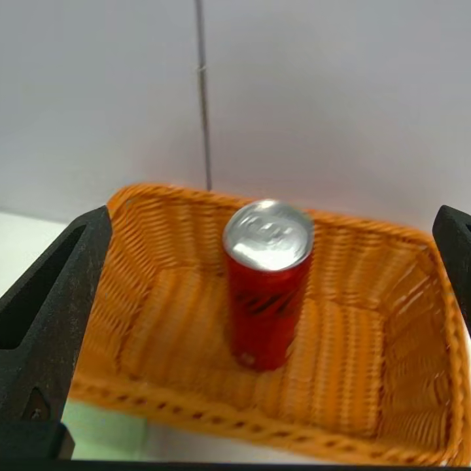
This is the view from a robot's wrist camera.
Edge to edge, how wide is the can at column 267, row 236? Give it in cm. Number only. 4.9
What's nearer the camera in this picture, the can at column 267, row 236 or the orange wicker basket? can
